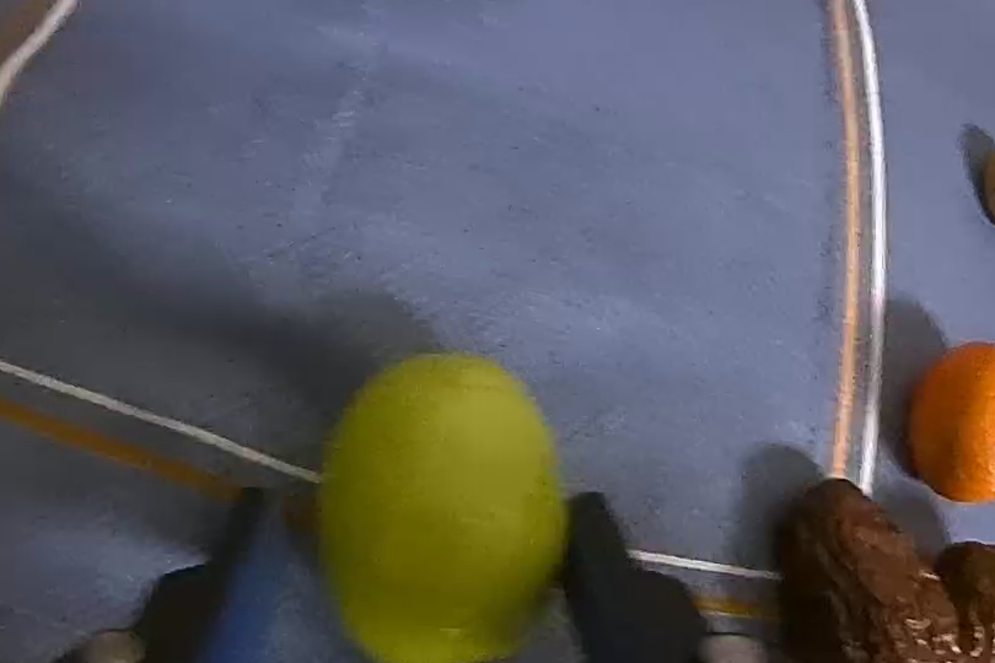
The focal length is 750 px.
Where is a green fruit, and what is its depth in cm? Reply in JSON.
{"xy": [437, 494], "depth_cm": 10.1}
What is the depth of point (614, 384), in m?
0.142
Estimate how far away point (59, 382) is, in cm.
12.3
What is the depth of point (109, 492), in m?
0.121
